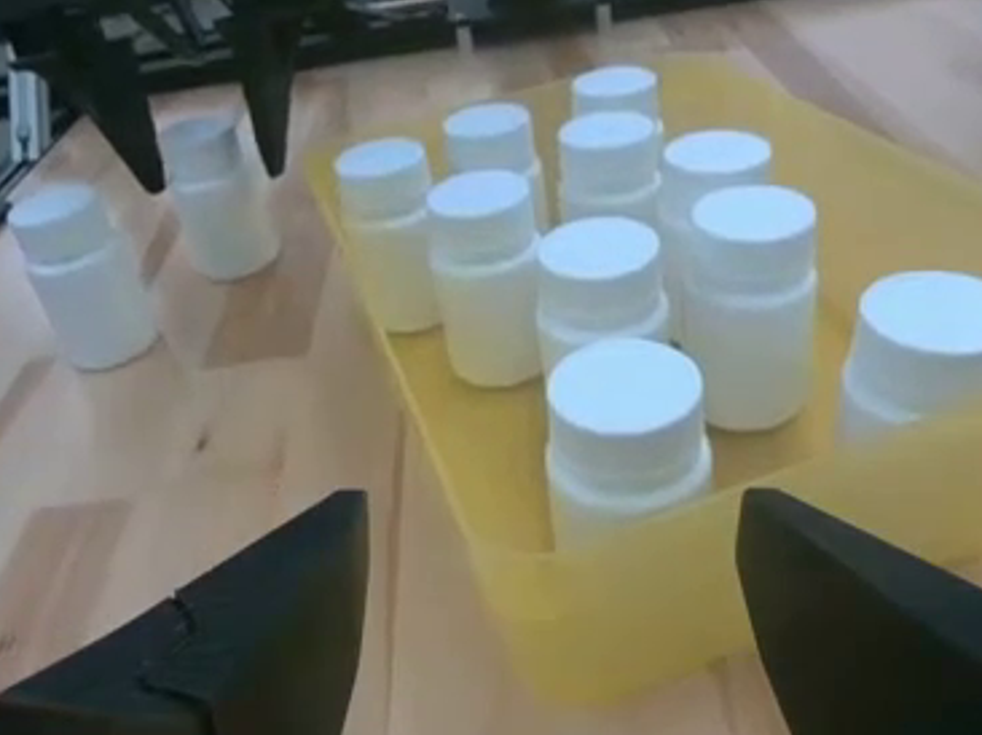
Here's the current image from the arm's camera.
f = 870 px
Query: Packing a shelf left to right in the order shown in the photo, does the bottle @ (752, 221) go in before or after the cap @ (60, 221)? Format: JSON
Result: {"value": "after"}
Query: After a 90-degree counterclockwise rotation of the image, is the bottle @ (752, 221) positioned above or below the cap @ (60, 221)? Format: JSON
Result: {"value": "above"}
